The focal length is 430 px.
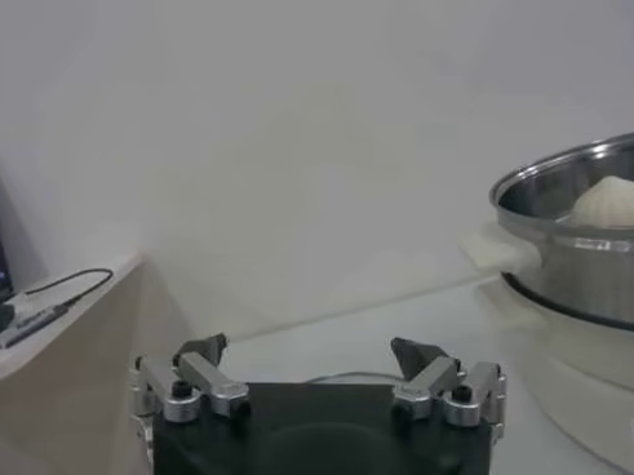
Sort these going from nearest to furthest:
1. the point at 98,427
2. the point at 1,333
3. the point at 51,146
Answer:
1. the point at 1,333
2. the point at 51,146
3. the point at 98,427

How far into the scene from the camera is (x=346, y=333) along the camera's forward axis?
674 millimetres

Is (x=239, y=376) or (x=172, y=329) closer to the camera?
(x=239, y=376)

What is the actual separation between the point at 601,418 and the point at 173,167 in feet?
2.078

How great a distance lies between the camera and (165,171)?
694mm

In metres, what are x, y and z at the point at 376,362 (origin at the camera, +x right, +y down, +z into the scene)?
(0.081, 0.171, 0.587)

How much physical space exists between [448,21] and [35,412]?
103.5 centimetres

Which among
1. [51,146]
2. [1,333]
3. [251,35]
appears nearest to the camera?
[1,333]

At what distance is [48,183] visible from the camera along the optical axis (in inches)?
27.76

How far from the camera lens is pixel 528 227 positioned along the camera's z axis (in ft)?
1.102

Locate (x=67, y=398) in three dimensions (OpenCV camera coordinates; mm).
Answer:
(-498, 321, 815)

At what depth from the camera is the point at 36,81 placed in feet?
2.180

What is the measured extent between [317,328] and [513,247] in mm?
427

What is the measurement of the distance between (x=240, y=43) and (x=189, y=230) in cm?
31.2

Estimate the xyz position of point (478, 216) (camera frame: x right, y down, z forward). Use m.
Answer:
(0.258, -0.034, 0.696)

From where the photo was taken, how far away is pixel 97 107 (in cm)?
67.2

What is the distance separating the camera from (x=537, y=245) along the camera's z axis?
0.333m

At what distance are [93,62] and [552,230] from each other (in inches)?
26.91

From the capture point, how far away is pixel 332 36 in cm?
63.4

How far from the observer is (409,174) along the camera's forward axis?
0.682 m

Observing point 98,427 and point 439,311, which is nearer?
point 439,311

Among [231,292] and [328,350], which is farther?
[231,292]

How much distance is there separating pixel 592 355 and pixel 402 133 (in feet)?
1.400
